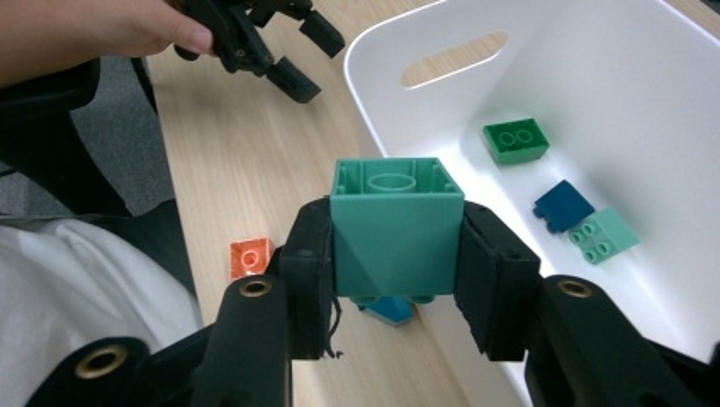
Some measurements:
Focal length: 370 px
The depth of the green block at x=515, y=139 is 12.5 inches.
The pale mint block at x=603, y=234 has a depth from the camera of 10.4 inches.
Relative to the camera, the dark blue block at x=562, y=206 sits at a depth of 11.2 inches.
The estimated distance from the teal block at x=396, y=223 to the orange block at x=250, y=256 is 8.9 inches.
